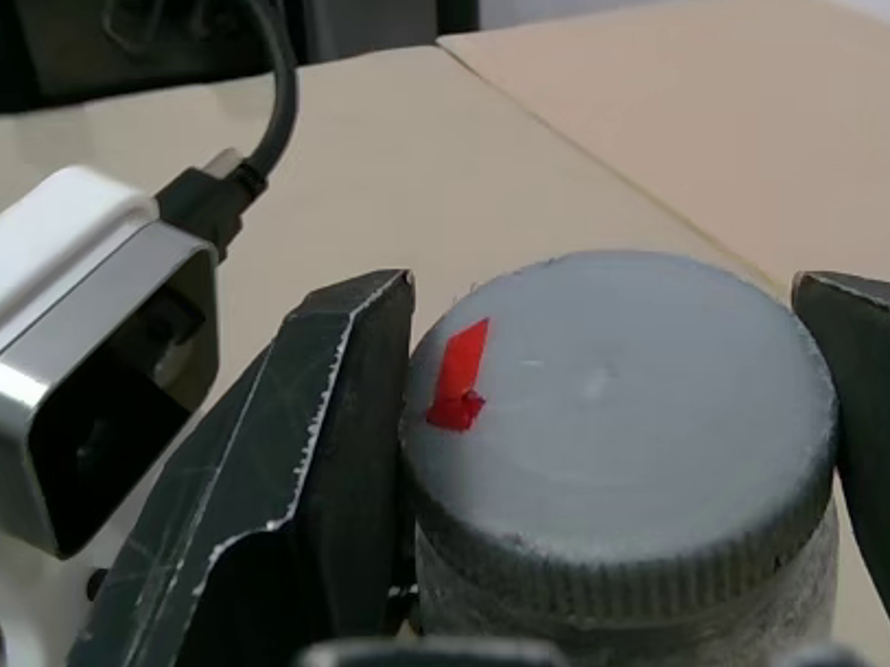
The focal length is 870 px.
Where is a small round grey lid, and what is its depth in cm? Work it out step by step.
Position in the image: (619, 414)
Endpoints: (403, 437), (834, 437)
Apparent span = 834 − 403 = 431 px
True span ≈ 4.2 cm
Depth = focal length × true span ÷ apparent span = 870 × 4.2 ÷ 431 = 8.5 cm
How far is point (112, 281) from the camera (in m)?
0.124
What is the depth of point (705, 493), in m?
0.077
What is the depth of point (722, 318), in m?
0.096
